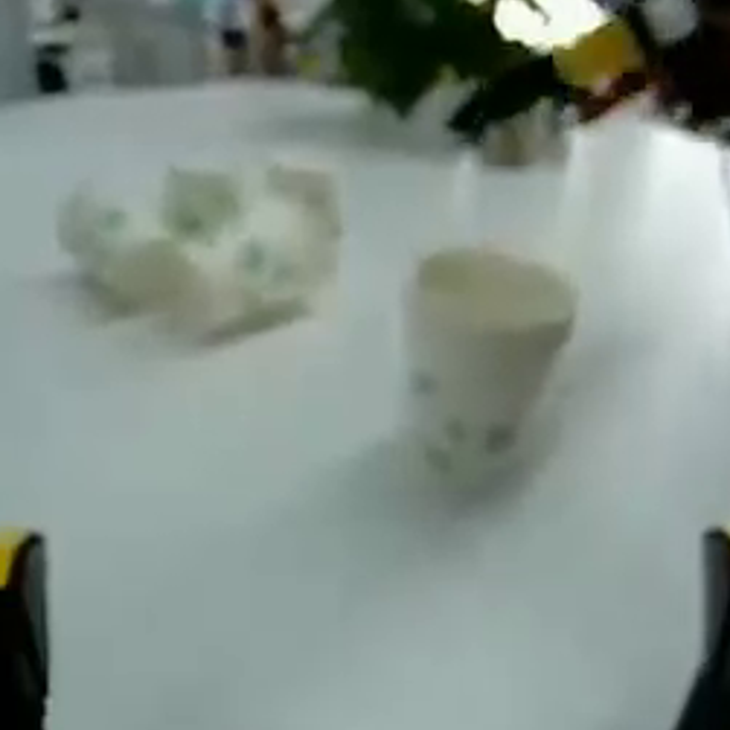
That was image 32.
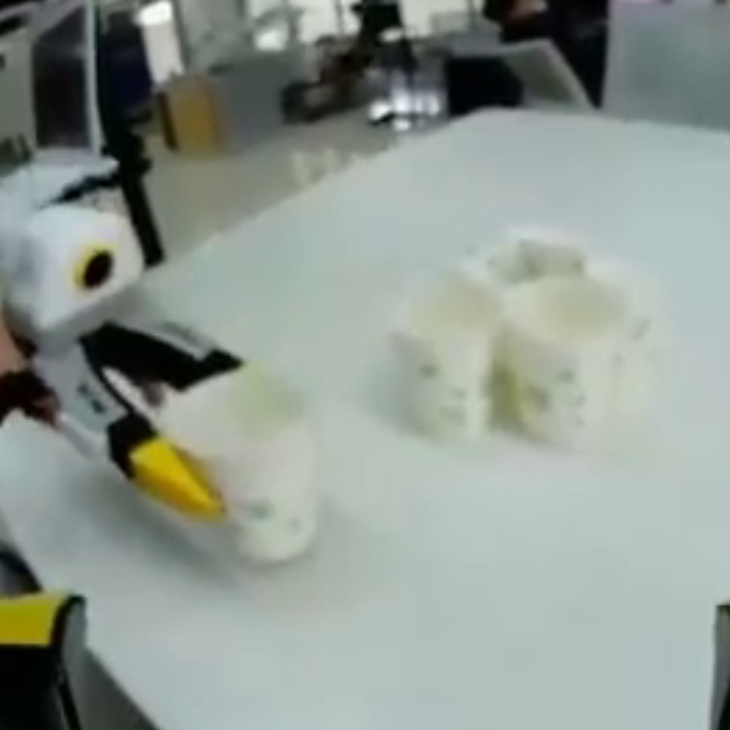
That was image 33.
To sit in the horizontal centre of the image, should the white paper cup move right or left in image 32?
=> left
